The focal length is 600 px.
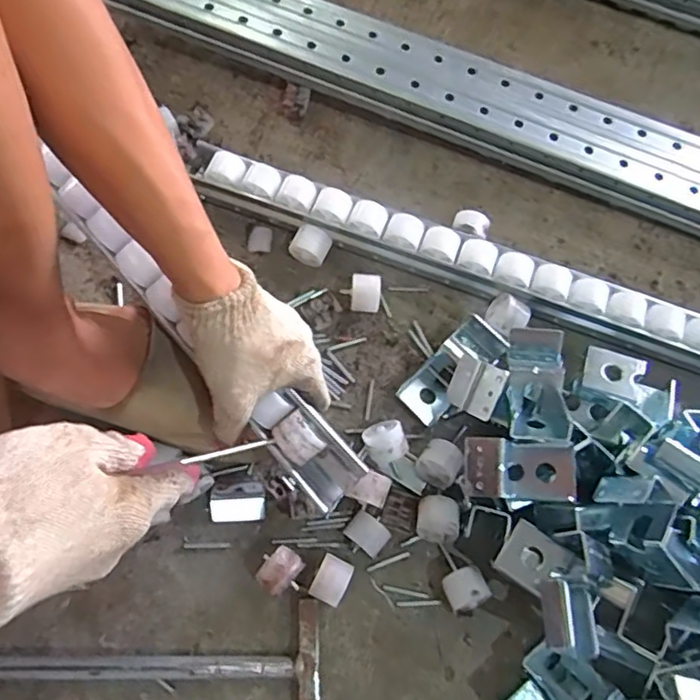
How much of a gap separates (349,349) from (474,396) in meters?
0.126

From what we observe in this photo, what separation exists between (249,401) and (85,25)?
238mm

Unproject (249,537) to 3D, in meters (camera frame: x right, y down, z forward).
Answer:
(-0.085, 0.157, 0.501)

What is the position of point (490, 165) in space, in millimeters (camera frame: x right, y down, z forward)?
(146, -192, 623)

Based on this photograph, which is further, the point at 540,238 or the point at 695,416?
the point at 540,238

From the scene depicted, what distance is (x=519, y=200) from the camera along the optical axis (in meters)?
0.613

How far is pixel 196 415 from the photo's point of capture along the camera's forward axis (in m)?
0.472

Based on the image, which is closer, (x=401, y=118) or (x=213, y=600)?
(x=213, y=600)

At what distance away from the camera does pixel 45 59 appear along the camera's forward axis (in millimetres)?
305

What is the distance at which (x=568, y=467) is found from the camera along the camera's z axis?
1.560ft

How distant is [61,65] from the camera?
1.010 feet

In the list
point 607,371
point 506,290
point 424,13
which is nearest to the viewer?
point 607,371

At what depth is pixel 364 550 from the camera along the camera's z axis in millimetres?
491

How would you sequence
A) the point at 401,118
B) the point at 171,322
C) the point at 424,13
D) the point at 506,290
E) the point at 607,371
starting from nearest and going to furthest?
the point at 171,322 → the point at 607,371 → the point at 506,290 → the point at 401,118 → the point at 424,13

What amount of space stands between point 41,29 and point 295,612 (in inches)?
16.56

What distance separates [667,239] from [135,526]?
1.862 feet

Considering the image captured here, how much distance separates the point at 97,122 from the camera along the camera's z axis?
32.5 centimetres

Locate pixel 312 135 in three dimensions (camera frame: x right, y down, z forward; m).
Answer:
(-0.040, -0.227, 0.634)

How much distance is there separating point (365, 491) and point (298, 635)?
0.122m

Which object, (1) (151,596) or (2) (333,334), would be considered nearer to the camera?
(1) (151,596)

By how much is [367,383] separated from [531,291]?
0.172 m

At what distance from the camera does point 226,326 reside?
387 mm

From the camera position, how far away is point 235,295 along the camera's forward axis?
1.262ft
